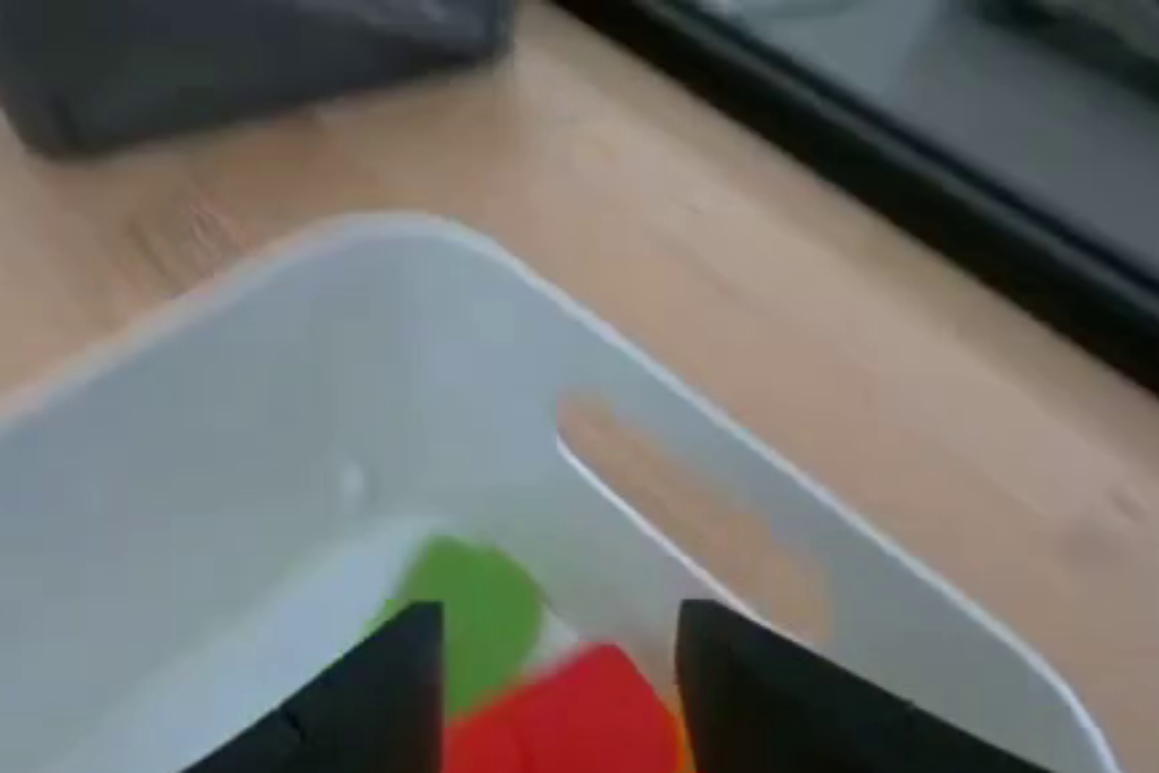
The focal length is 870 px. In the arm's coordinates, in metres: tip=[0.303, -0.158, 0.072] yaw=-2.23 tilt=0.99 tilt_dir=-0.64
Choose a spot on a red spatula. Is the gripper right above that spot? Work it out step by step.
Red spatula: at (539, 763)
Going straight down, the gripper lands at: (543, 754)
Error right in the picture ≈ -0.002 m
Error up in the picture ≈ -0.001 m
Picture right, in the arm's axes = (cos(yaw), sin(yaw)) = (cos(-2.23), sin(-2.23)) = (-0.612, -0.790)
Picture up, in the arm's axes = (-sin(yaw), cos(yaw)) = (0.790, -0.612)
Move = error right × picture right + error up × picture up = -0.002 × (-0.612, -0.790) + (-0.001) × (0.790, -0.612) = (0.000, 0.002) m
New position = tip + move = (0.303, -0.158) + (0.000, 0.002) = (0.303, -0.156) m
Length of the move = √(0.000² + 0.002²) = 0.002 m
Lined up (within 0.02 m)? 0.002 < 0.02, so yes
